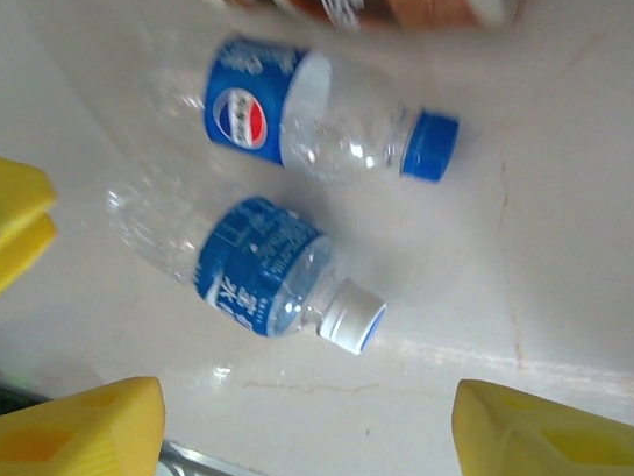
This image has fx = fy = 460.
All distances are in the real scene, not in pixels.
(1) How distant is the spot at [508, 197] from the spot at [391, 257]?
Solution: 6.6 centimetres
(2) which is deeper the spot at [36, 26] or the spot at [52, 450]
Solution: the spot at [36, 26]
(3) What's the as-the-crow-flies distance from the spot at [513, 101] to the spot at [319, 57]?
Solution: 9.1 centimetres
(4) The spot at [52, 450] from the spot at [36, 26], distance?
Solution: 37.1 centimetres
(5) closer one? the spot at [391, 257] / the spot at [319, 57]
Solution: the spot at [319, 57]
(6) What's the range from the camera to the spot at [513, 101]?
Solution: 21.0 centimetres
